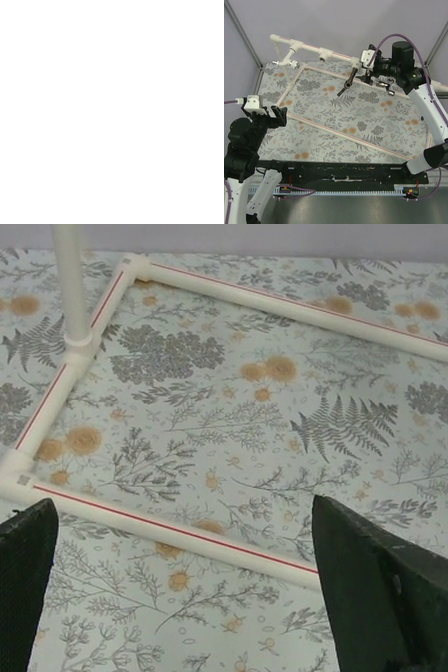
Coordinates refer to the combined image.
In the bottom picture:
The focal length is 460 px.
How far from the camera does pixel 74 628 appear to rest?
1.378 ft

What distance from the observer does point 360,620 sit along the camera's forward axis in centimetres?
11.0

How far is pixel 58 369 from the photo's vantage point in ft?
1.754

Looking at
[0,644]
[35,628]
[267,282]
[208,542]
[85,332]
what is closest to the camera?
[0,644]

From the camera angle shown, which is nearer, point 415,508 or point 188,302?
point 415,508

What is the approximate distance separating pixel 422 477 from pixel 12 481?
18.77 inches

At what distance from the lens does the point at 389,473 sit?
0.570 m

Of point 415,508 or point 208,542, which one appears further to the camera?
point 415,508

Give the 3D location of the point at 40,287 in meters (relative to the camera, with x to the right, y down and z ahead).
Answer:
(-0.263, -0.229, 0.638)

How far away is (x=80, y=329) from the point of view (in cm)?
52.3

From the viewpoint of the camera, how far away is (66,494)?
1.553ft

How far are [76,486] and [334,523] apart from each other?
0.415 metres

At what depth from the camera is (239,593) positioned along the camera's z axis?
18.30 inches

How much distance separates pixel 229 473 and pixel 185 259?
0.379 meters

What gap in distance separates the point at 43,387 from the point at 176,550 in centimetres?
26.2

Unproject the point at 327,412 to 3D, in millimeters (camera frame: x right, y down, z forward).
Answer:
(133, -46, 603)

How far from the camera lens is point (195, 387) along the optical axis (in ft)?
1.935
